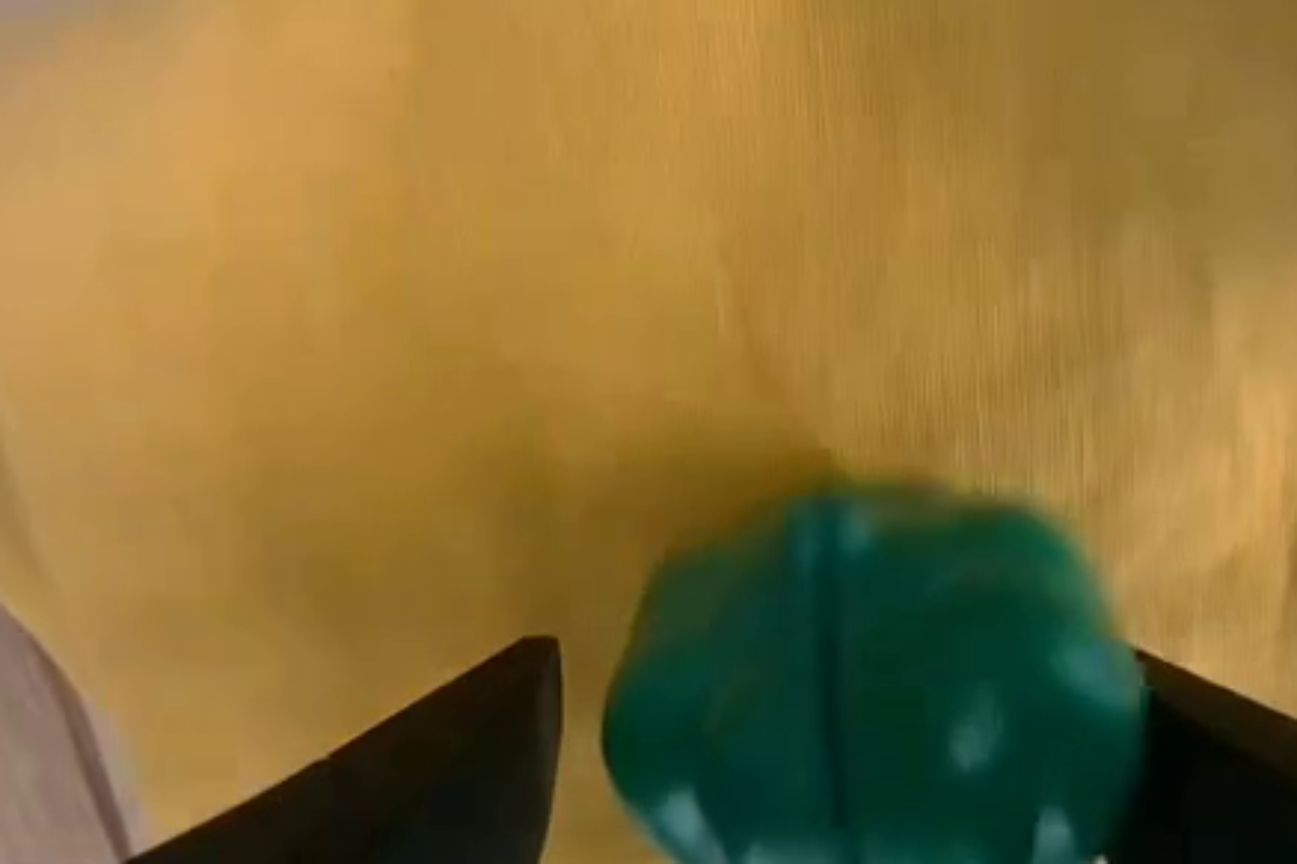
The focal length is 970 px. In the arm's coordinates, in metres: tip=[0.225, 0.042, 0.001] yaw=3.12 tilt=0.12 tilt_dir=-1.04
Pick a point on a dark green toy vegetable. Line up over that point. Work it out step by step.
Dark green toy vegetable: pixel (868, 749)
Spot straight below the gripper: (824, 672)
Gap right in the picture ~ 0.002 m
Gap up in the picture ~ 0.007 m (measured in the arm's xy plane; from this camera angle, the point appears below the landing spot)
Picture right, in the arm's axes = (cos(yaw), sin(yaw)) = (cos(3.12), sin(3.12)) = (-1.000, 0.022)
Picture up, in the arm's axes = (-sin(yaw), cos(yaw)) = (-0.022, -1.000)
Move = gap right * picture right + gap up * picture up = 0.002 * (-1.000, 0.022) + 0.007 * (-0.022, -1.000) = (-0.002, -0.007) m
Goal = tip + move = (0.225, 0.042) + (-0.002, -0.007) = (0.223, 0.035) m
Distance to move = sqrt((-0.002)**2 + (-0.007)**2) = 0.007 m
Already lined up (within 0.02 m)? 0.007 < 0.02, so yes
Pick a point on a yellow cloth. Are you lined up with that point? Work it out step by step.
Yellow cloth: pixel (743, 304)
Spot straight below the gripper: (824, 672)
Gap right in the picture ~ -0.009 m
Gap up in the picture ~ 0.041 m
Picture right, in the arm's axes = (cos(yaw), sin(yaw)) = (cos(3.12), sin(3.12)) = (-1.000, 0.022)
Picture up, in the arm's axes = (-sin(yaw), cos(yaw)) = (-0.022, -1.000)
Move = gap right * picture right + gap up * picture up = -0.009 * (-1.000, 0.022) + 0.041 * (-0.022, -1.000) = (0.008, -0.041) m
Goal = tip + move = (0.225, 0.042) + (0.008, -0.041) = (0.233, 0.001) m
Distance to move = sqrt(0.008**2 + (-0.041)**2) = 0.042 m
Lined up (within 0.02 m)? 0.042 >= 0.02, so no
